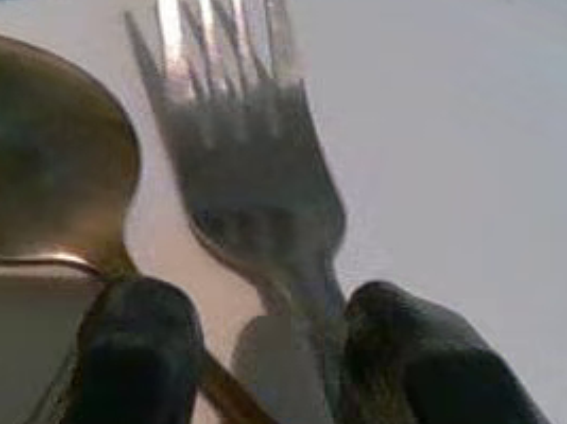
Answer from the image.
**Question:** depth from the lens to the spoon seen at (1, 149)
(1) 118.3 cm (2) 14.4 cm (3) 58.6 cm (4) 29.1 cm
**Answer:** 2

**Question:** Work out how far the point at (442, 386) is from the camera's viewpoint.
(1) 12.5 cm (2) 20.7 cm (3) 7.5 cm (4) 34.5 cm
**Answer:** 3

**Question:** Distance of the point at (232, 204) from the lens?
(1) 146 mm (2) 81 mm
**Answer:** 1

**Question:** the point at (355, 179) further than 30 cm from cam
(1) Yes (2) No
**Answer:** 2

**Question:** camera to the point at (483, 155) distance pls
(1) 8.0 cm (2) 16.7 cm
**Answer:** 2

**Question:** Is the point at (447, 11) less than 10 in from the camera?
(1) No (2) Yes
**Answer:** 2

